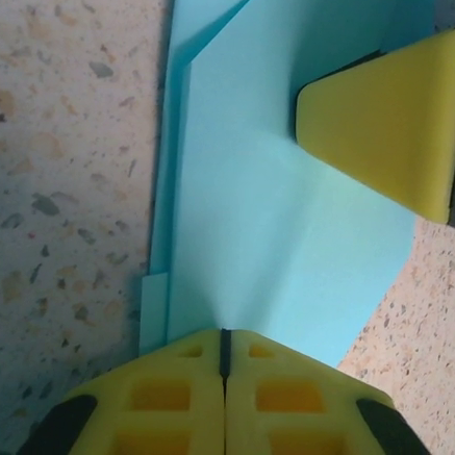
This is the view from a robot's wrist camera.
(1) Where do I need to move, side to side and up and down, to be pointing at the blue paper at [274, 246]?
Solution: Right by 12 millimetres and up by 17 millimetres
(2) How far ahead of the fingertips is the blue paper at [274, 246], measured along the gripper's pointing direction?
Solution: 19 millimetres
